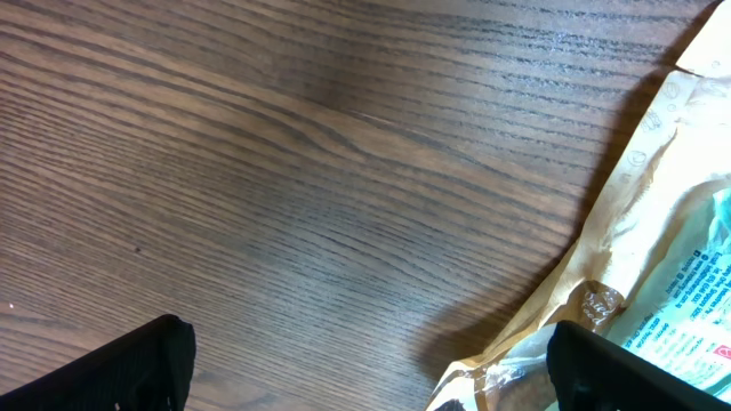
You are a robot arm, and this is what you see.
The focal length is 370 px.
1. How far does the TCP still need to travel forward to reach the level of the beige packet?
50 mm.
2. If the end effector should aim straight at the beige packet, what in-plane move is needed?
Right: 107 mm, up: 29 mm.
